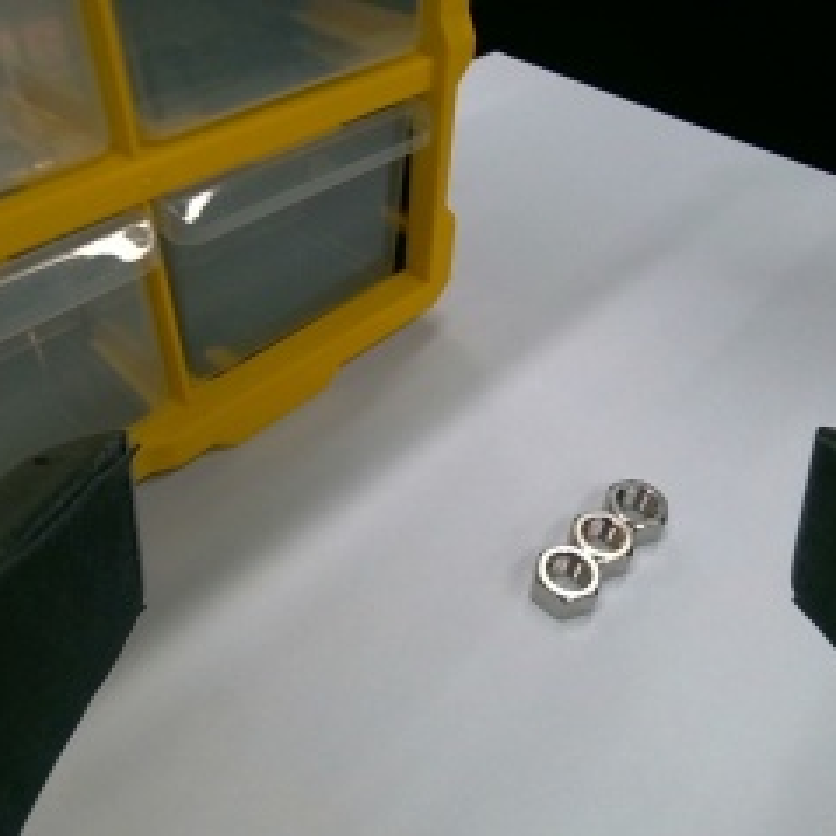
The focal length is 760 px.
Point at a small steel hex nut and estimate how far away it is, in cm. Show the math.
Pixel: (564, 578)
Endpoints: (566, 547), (566, 617)
Apparent span = 617 - 547 = 70 px
Real span ~ 2.3 cm
Depth = focal length * real span / apparent span = 760 * 2.3 / 70 = 25.0 cm
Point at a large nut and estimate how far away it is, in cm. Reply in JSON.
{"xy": [631, 498], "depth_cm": 27.5}
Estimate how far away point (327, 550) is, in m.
0.262
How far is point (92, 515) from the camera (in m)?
0.082
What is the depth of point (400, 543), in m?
0.265
